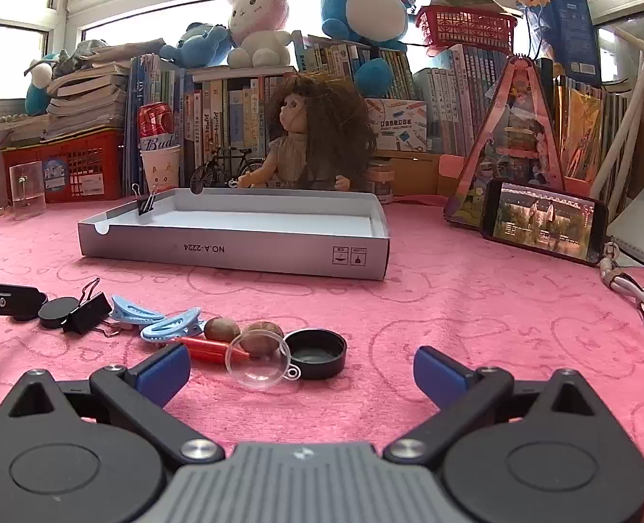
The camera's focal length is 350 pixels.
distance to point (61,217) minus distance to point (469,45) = -3.6 in
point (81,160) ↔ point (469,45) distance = 32.9 in
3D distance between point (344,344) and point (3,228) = 24.2 in
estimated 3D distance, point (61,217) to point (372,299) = 21.3 in
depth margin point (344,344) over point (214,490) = 5.3 in
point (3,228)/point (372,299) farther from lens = point (3,228)
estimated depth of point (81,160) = 24.2 in
